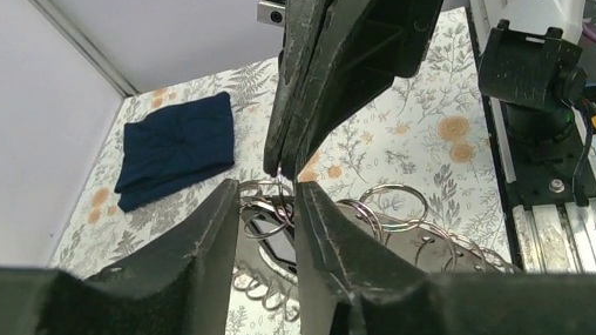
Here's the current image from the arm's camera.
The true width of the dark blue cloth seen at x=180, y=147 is 0.213 m.
